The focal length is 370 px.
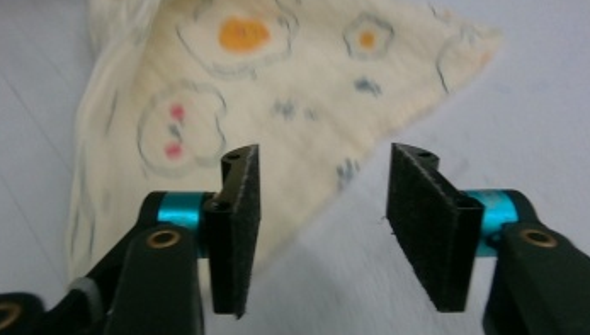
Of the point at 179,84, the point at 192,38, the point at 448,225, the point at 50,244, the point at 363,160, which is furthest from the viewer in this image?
the point at 192,38

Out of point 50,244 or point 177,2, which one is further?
point 177,2

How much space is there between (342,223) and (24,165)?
136mm

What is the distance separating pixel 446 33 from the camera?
0.231 meters

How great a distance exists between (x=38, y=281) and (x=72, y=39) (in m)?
0.142

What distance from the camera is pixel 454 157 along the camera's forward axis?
0.172 meters

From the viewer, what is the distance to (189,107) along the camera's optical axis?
180 millimetres

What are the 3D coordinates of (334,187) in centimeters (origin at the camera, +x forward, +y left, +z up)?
(15.8, -1.7, -0.9)

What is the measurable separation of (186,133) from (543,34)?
0.755ft

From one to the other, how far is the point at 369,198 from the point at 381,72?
3.27 inches

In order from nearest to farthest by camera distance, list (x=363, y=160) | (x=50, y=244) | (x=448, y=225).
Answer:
(x=448, y=225)
(x=50, y=244)
(x=363, y=160)

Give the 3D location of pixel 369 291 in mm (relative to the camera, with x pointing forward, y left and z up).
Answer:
(133, -27, -44)

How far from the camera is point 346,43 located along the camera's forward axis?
21.8 cm

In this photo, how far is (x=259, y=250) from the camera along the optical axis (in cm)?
13.9

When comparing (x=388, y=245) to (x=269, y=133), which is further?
(x=269, y=133)

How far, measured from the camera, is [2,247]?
5.23 inches

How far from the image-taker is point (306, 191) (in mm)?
156

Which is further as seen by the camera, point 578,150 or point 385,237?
point 578,150

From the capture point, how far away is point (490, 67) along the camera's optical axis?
213mm

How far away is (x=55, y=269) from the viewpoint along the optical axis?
0.425 feet

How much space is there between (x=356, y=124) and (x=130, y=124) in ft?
0.352

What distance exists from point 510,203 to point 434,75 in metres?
0.144

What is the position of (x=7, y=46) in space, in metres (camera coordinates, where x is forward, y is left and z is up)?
(0.198, 0.159, 0.067)
